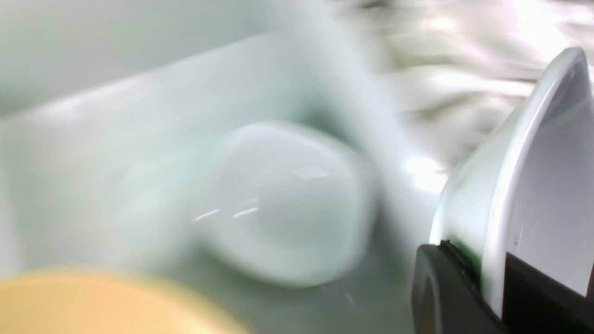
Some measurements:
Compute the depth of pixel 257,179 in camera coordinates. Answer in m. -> ~0.339 meters
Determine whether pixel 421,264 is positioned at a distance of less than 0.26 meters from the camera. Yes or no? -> yes
